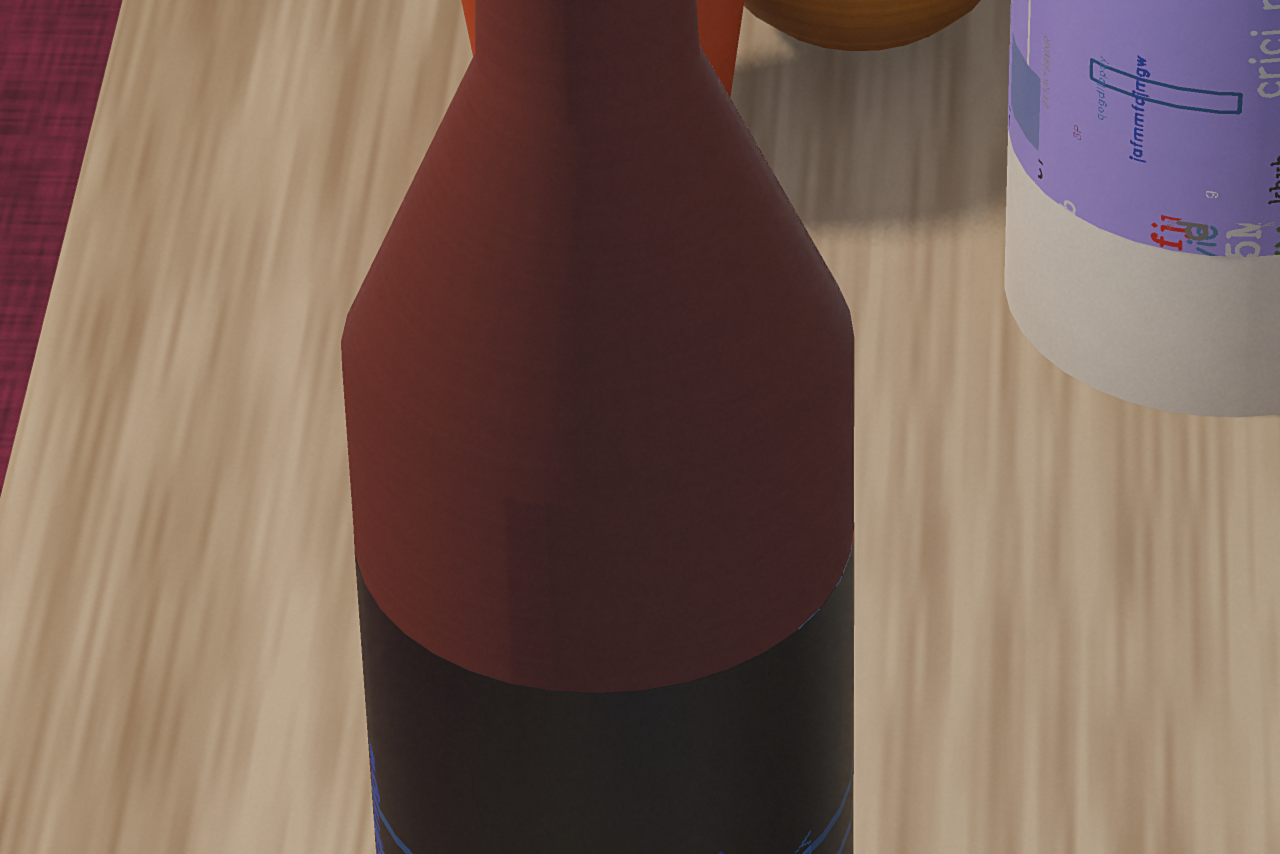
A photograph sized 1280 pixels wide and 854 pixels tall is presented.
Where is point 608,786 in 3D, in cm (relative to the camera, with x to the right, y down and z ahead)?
(-0.5, 5.3, 82.2)

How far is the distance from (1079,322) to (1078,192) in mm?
32

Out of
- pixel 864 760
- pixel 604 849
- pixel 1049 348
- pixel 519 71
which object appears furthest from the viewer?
pixel 1049 348

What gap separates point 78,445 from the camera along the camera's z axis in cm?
109.6

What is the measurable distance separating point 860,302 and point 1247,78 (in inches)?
4.56

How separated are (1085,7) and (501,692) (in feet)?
0.929

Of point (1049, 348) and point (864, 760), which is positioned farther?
point (1049, 348)

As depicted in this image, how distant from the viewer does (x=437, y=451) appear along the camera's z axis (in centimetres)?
79.3

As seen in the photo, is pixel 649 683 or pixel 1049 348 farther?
pixel 1049 348

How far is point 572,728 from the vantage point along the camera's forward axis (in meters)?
0.815

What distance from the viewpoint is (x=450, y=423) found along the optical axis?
2.596ft

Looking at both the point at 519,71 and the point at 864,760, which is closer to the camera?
the point at 519,71

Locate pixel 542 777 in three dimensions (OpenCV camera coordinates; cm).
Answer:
(-1.5, 5.2, 82.3)

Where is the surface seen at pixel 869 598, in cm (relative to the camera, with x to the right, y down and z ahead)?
(4.4, 3.3, 105.4)

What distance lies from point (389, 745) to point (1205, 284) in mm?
285

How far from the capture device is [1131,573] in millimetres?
1058

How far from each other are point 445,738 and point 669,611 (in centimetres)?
4.6

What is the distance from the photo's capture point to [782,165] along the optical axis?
1.163 metres

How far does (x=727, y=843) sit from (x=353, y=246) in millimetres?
333

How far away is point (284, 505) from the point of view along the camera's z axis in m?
1.080

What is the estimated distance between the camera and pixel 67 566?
106.7cm

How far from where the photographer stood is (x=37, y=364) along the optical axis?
3.665ft

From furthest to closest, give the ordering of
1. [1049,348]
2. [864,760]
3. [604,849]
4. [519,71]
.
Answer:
[1049,348], [864,760], [604,849], [519,71]
